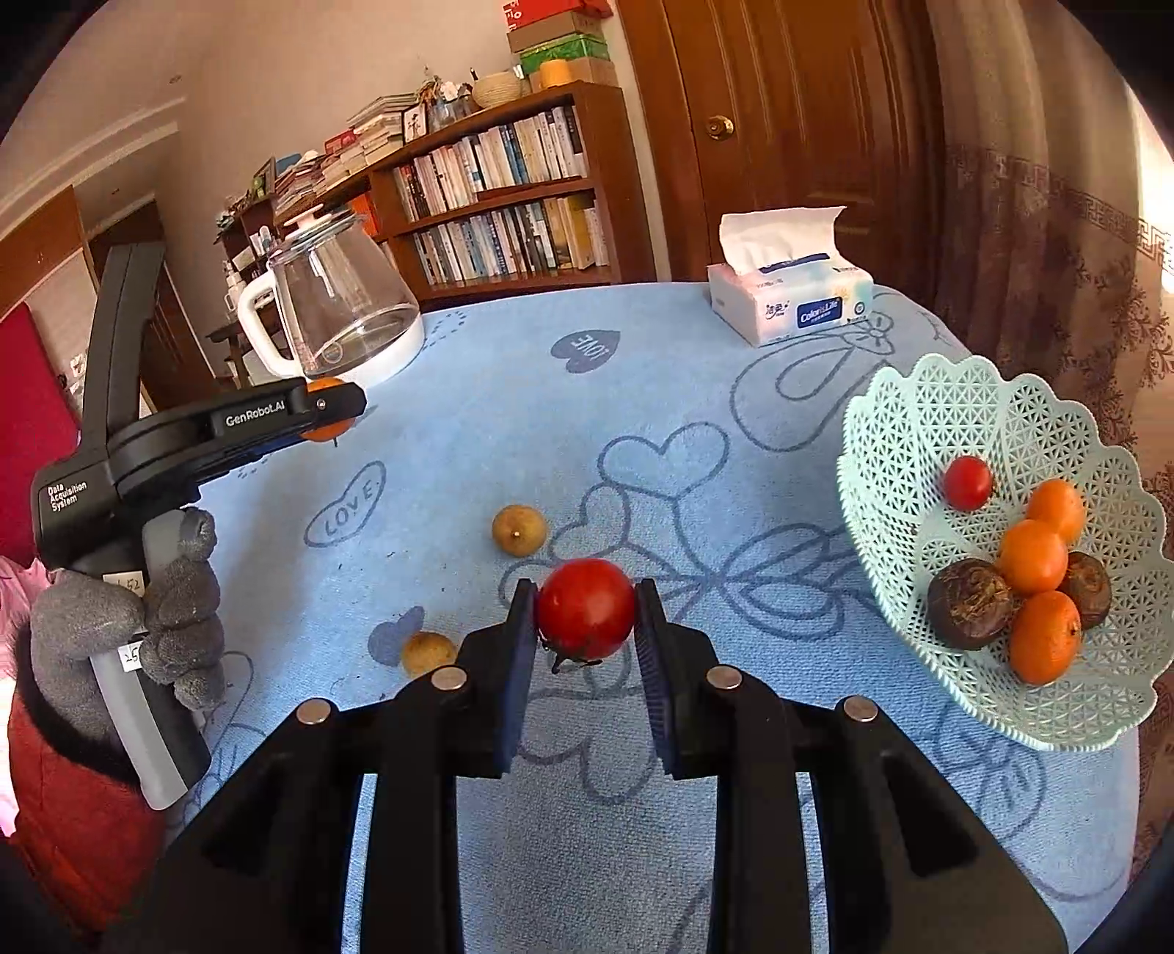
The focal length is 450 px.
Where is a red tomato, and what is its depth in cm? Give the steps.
Location: (588, 597)
Opposite edges: (585, 558), (585, 661)
Apparent size = 661 - 558 = 103 px
True size ≈ 2.7 cm
Distance = focal length · true size / apparent size = 450 · 2.7 / 103 = 11.8 cm
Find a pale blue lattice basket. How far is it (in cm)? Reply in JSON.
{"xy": [910, 425], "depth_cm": 19.1}
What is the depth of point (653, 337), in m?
0.37
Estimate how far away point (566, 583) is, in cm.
11.2
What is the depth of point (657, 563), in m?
0.21
